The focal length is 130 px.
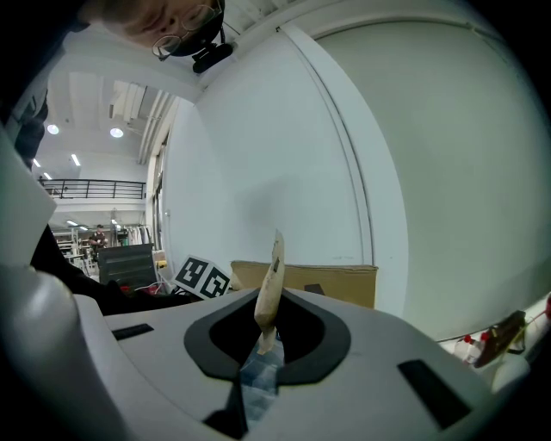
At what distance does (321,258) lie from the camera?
39.7 cm

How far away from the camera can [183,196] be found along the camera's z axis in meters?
1.11

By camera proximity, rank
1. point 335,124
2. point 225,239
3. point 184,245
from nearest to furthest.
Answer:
point 335,124 < point 225,239 < point 184,245

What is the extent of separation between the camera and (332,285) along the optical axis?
34.8 cm

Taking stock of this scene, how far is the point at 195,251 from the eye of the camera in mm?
954

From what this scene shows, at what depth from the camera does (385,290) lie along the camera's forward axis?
0.906 feet

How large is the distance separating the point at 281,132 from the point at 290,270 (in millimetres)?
550

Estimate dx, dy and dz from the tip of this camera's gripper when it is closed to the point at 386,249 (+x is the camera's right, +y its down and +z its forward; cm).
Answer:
(30.8, 2.1, 18.0)

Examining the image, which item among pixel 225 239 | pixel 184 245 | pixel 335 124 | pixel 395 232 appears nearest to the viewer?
pixel 395 232

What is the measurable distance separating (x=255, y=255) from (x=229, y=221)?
0.24 metres

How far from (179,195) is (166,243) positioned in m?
0.96

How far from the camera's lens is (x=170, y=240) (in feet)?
4.80

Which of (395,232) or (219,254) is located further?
(219,254)

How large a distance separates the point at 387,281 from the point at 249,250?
53.0 cm

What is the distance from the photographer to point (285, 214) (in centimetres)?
47.3

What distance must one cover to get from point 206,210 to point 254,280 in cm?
58.1

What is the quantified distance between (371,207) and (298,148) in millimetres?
322

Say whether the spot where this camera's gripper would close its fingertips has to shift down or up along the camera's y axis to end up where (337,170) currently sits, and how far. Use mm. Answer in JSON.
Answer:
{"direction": "up", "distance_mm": 216}

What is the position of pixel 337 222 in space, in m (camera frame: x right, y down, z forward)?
(0.187, 0.002, 0.371)

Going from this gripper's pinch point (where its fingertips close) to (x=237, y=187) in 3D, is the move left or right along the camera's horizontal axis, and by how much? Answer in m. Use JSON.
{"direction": "left", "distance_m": 0.187}

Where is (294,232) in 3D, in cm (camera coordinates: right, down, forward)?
(6.8, 3.8, 45.2)

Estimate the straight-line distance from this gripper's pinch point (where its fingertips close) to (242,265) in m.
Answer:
0.52

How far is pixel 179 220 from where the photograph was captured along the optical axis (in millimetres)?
1187

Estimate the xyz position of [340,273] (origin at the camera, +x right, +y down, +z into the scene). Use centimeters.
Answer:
(18.9, 14.9, 34.0)

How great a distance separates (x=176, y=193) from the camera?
126.0cm

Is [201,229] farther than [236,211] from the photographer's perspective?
Yes

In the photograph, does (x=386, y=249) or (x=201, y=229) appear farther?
(x=201, y=229)
